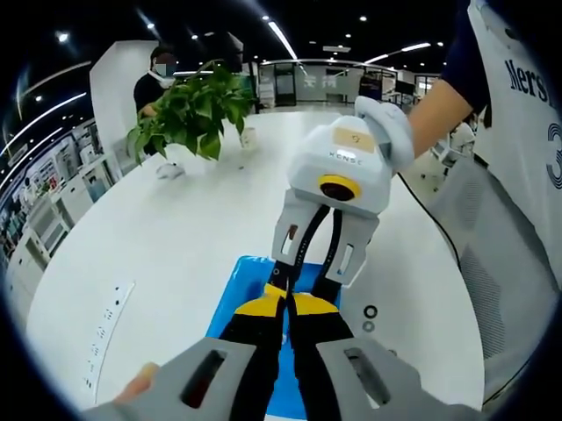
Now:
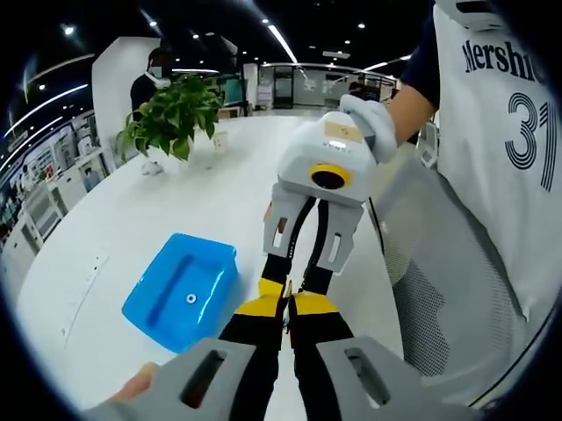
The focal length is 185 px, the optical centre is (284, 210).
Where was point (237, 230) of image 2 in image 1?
hidden
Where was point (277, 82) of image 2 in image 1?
[278, 79]
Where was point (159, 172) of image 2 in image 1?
[179, 174]
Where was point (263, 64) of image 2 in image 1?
[263, 62]
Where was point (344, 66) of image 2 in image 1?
[344, 60]
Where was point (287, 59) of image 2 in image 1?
[287, 55]
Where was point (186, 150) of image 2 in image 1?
[217, 147]
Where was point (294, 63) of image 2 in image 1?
[294, 60]
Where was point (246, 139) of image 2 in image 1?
[269, 135]
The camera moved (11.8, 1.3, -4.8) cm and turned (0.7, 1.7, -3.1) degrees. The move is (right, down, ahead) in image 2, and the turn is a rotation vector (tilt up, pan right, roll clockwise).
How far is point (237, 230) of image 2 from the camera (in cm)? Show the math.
Match in image 1: hidden, so can't triangulate
Depth ~ 35.2 cm
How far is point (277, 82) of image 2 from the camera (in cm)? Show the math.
Match in image 1: (278, 79)
Lens distortion: too large to triangulate
Depth ~ 508.5 cm
